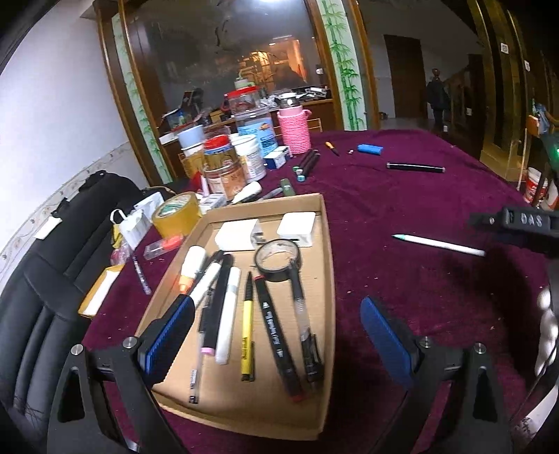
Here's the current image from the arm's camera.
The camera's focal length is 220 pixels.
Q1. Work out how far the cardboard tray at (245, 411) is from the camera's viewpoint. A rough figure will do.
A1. It's about 14 cm away.

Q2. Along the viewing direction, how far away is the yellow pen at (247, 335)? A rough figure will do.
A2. 19 cm or so.

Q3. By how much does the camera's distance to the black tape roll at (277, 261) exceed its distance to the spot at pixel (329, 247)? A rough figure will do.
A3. It's 5 cm farther away.

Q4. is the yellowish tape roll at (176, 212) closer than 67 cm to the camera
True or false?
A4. true

